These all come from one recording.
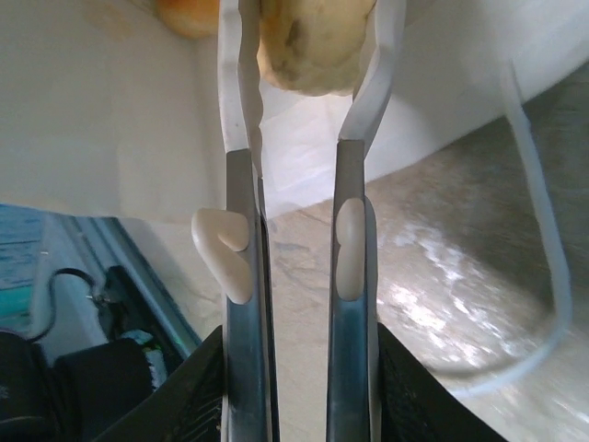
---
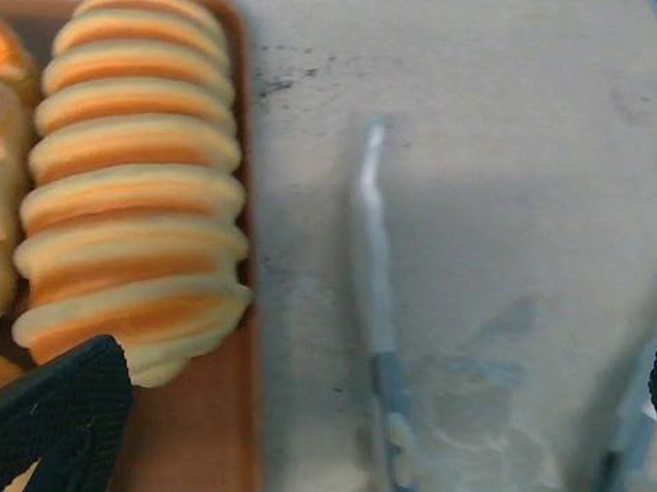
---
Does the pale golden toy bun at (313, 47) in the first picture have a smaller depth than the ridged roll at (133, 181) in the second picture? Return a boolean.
True

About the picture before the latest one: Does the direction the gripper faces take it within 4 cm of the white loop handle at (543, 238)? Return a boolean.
False

